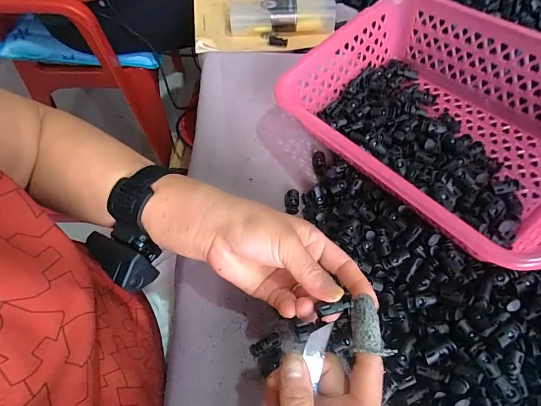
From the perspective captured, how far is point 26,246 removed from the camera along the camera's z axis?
0.200 metres

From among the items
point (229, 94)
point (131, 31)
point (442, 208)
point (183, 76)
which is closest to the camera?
point (442, 208)

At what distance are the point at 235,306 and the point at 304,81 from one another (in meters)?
0.263

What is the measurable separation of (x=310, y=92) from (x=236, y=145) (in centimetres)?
10.8

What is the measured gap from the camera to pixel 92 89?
80.6 cm

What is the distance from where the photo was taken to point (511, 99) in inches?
15.17

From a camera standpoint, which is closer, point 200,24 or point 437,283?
point 437,283

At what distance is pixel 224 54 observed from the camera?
513 mm

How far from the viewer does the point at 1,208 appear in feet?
0.658

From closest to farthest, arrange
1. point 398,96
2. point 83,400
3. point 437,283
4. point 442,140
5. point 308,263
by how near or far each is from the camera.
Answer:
point 83,400, point 308,263, point 437,283, point 442,140, point 398,96

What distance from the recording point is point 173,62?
1250mm

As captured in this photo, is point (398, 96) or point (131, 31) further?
point (131, 31)

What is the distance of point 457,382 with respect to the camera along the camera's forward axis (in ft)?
0.895

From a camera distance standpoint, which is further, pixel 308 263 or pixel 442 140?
pixel 442 140

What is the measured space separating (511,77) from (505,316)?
9.82 inches

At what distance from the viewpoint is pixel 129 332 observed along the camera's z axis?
302 mm

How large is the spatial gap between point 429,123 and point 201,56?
32.6 centimetres

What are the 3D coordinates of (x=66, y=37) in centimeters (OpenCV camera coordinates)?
(-45.4, -36.6, 79.3)

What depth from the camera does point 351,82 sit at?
44.5 cm

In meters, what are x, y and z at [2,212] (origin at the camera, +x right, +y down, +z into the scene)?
(-0.157, 0.006, 0.200)

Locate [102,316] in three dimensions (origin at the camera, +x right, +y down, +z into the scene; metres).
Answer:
(-0.146, 0.099, 0.289)

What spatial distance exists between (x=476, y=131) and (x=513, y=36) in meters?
0.094

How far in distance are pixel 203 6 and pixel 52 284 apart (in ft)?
1.721
